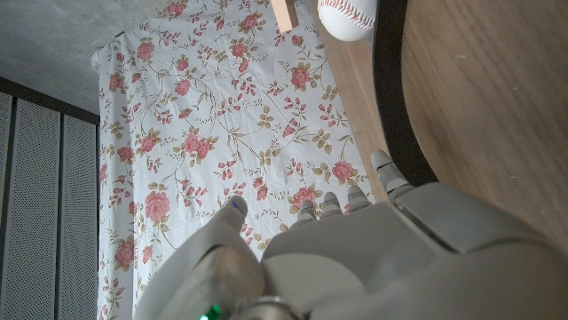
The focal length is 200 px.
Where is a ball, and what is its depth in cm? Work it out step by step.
Location: (349, 18)
Opposite edges: (320, 20), (374, 20)
Size in the image = 374 - 320 = 54 px
Physical size: about 5.3 cm
Distance from the camera = focal length * physical size / size in the image = 200 * 5.3 / 54 = 19.6 cm
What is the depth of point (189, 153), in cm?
62.9
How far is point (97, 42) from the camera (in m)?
1.012
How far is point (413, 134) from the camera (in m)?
0.223
